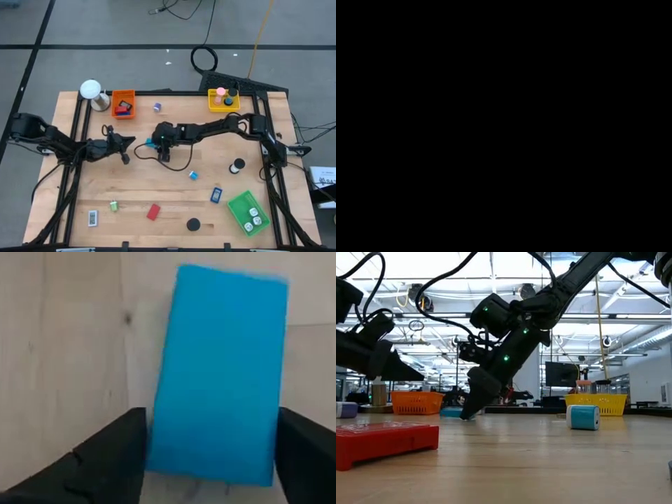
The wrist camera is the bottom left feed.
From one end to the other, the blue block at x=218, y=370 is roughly 5.9 cm.
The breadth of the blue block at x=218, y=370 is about 3.3 cm.
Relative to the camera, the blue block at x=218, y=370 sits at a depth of 9.7 cm.
